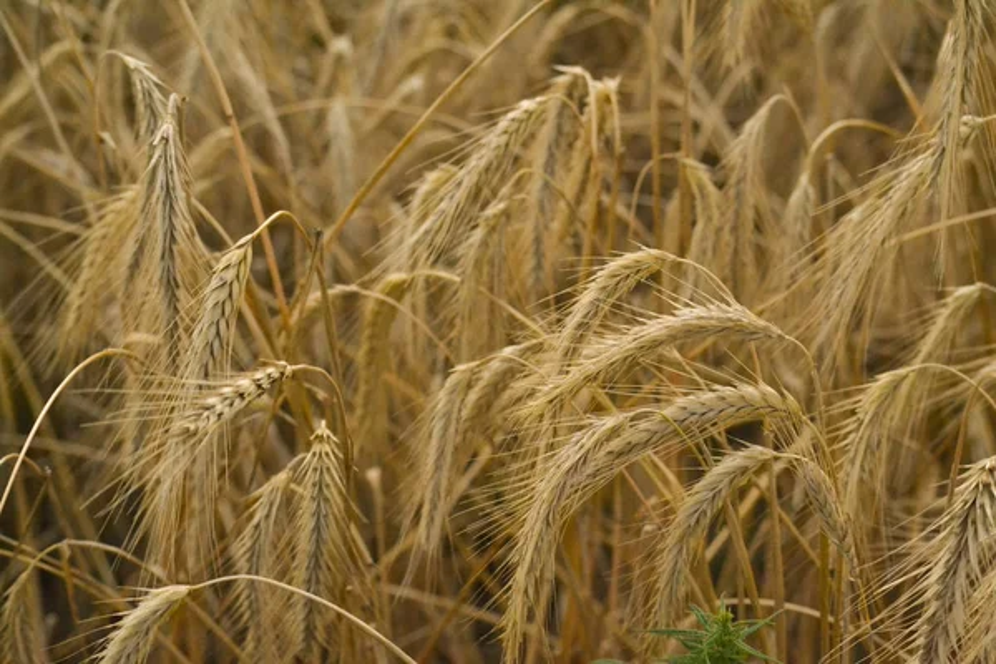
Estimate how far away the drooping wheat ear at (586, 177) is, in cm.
151.1
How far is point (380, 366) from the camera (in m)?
1.47
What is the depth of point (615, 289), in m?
1.32
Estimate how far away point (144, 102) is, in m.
1.42
